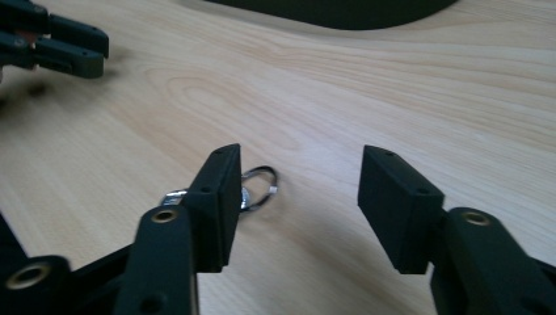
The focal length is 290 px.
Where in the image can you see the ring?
(257, 189)

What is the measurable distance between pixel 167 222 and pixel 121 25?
29.5 cm

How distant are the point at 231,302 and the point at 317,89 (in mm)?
124

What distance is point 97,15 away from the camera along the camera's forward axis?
1.018ft

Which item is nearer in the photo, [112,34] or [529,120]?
[529,120]

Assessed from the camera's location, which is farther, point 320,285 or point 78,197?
point 78,197

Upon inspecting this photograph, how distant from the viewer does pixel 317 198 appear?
13.7 cm

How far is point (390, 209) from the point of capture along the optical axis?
0.079m

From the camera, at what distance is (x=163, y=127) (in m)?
0.190

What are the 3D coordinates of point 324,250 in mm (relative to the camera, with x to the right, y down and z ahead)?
(20, 40, 124)

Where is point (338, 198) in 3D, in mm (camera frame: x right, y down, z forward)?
(29, 20, 135)

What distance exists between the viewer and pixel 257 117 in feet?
0.571

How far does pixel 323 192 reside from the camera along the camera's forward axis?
13.8 cm

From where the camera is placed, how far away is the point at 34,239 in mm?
166

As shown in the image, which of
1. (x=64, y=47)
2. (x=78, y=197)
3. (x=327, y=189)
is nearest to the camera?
(x=327, y=189)

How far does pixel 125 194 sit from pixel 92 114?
90mm

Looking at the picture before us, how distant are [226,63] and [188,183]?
0.319 ft

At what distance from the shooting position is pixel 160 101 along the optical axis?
0.205 meters
